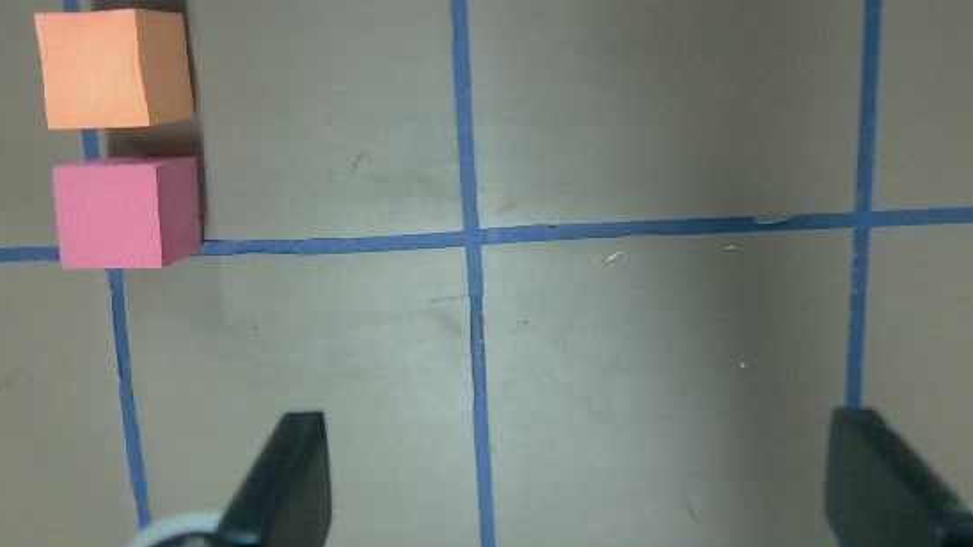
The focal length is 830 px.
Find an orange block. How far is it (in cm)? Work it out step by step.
Position in the image: (114, 66)
Edges: (111, 12), (116, 127)
Apparent size = √((116 - 111)² + (127 - 12)²) = 115 px
Real size ≈ 6.2 cm
Distance = focal length × real size / apparent size = 830 × 6.2 / 115 = 44.7 cm
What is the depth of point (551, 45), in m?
0.497
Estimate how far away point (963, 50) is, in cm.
48.4
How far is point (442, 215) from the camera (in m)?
0.522
